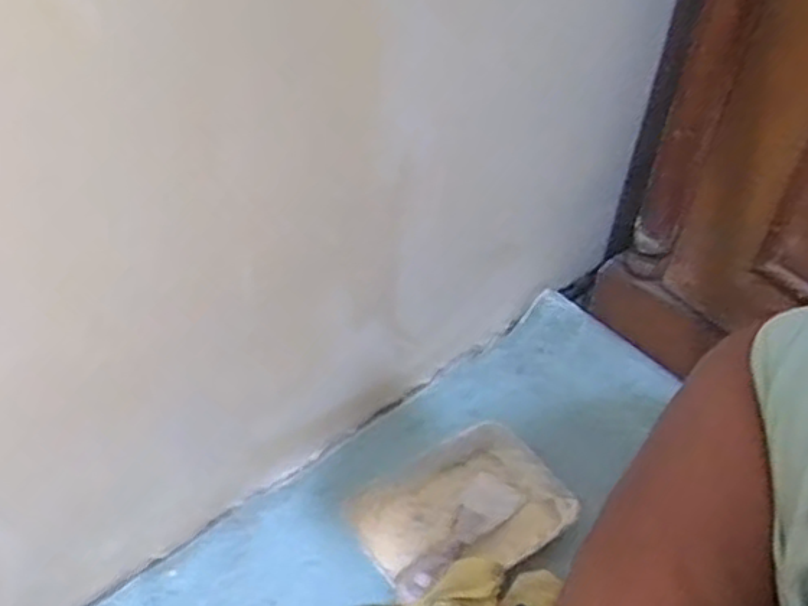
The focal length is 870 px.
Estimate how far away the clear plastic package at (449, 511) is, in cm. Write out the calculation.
Edge pixels: (374, 566), (545, 464)
True size: about 16.3 cm
Size in pixels = sqrt((545 - 374)^2 + (566 - 464)^2) = 199 px
Depth = focal length * true size / size in pixels = 870 * 16.3 / 199 = 71.3 cm
